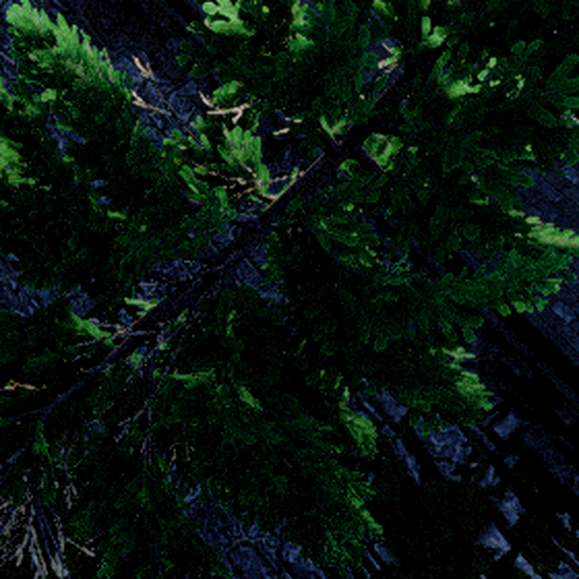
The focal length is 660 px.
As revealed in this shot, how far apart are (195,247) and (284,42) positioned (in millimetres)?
1409

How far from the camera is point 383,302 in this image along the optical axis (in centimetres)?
405

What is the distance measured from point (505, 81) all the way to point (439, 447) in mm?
8370

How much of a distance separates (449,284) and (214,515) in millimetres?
9664

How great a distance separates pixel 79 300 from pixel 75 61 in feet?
37.9

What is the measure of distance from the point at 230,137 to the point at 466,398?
2.80m

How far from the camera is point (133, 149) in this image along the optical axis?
11.6 ft

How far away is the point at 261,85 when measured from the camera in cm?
439

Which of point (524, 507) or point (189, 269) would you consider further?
point (189, 269)

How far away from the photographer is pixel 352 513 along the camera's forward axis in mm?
4898

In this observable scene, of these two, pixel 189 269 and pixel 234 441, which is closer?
pixel 234 441

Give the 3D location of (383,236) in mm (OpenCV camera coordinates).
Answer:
(1497, -833, 12176)

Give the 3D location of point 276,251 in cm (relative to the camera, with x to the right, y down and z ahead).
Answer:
(-16, -30, 581)

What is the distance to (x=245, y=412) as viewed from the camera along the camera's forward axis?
390 cm

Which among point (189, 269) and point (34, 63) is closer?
point (34, 63)

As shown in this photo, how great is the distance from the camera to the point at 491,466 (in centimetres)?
1115

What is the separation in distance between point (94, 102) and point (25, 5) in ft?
2.34

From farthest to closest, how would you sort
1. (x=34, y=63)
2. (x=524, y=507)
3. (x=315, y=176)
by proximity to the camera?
(x=524, y=507), (x=315, y=176), (x=34, y=63)

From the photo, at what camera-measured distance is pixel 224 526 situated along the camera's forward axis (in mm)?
12100

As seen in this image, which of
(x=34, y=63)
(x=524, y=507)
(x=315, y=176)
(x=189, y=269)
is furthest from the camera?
(x=189, y=269)

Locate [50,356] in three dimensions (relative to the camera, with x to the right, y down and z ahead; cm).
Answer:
(-167, 47, 437)

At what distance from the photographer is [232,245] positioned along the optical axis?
16.6ft

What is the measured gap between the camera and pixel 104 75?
360 cm
